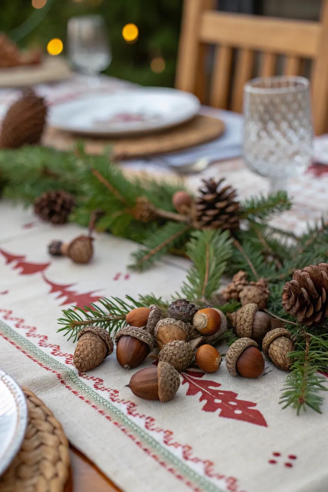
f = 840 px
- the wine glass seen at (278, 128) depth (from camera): 100.6 cm
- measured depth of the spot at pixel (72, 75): 178.9 cm
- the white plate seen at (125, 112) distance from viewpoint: 140.1 cm
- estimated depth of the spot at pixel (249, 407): 72.8 cm
